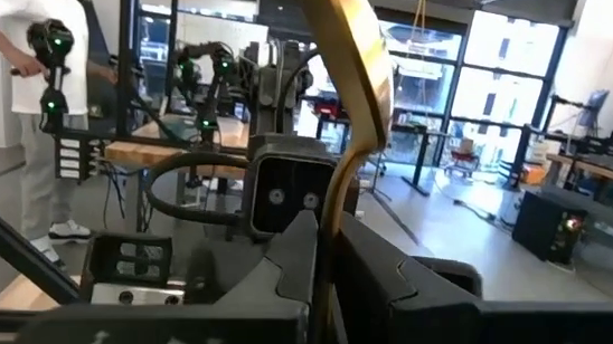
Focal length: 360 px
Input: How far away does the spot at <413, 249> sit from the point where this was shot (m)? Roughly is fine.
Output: about 2.8 m
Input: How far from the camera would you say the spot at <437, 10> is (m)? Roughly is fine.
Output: about 4.4 m
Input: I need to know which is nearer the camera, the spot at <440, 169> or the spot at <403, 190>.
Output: the spot at <403, 190>
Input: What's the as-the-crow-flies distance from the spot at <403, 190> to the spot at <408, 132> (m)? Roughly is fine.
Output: about 0.9 m
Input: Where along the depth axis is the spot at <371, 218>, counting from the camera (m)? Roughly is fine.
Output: about 3.4 m
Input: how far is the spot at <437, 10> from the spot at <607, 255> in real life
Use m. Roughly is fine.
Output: about 3.1 m
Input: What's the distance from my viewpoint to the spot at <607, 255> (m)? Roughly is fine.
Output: about 2.9 m
